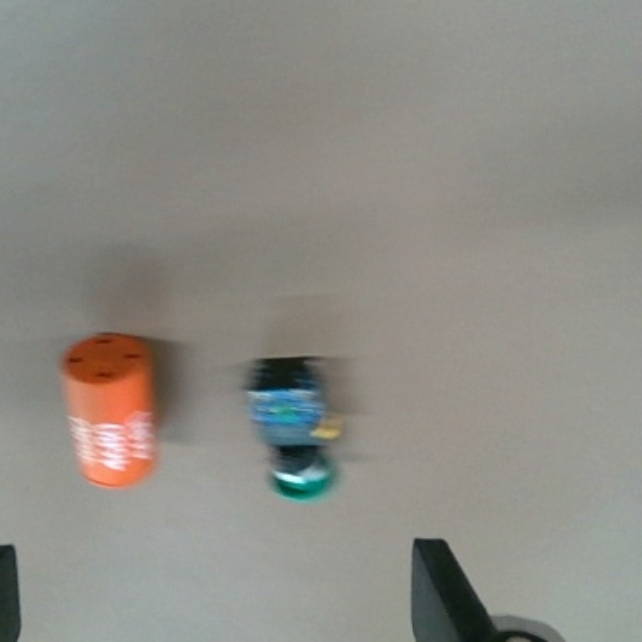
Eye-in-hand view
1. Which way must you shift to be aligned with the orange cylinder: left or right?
left
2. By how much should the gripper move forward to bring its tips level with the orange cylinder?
roughly 7.6in
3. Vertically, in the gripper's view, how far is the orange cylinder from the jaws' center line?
0.5in up
